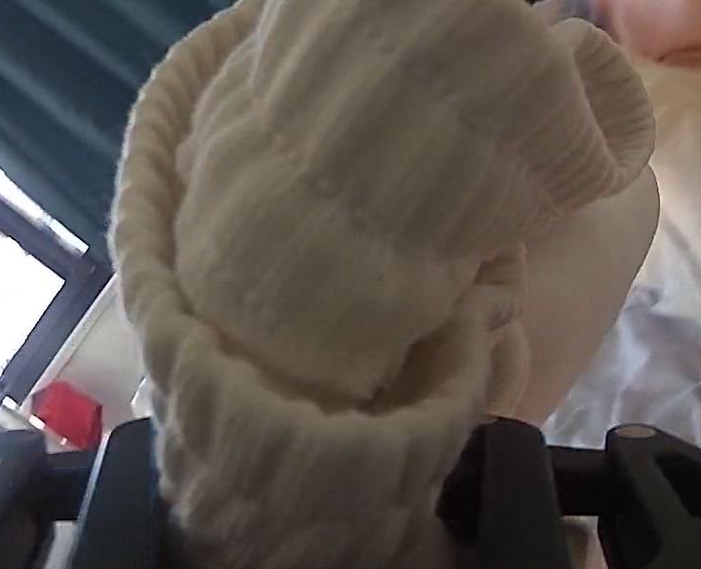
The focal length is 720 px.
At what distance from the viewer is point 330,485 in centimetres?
7.1

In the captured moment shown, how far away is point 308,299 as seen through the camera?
0.072m

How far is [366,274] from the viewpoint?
0.232 feet

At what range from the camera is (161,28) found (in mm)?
1756

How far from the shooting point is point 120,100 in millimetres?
1757

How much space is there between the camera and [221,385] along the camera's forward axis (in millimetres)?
72

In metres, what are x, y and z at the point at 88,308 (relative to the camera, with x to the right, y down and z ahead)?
(-0.754, 0.079, 2.005)

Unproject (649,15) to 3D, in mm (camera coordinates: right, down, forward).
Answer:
(288, -250, 615)

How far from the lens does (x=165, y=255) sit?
3.09 inches

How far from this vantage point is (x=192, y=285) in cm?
7.6

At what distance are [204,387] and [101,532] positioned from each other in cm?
1.9

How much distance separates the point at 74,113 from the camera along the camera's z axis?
1708 mm

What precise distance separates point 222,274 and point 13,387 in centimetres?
215.3

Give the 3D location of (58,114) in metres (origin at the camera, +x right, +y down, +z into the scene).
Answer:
(-0.735, -0.421, 1.695)

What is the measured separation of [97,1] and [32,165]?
467mm

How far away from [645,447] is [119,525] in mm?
61

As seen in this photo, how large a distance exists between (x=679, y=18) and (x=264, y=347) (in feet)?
2.122
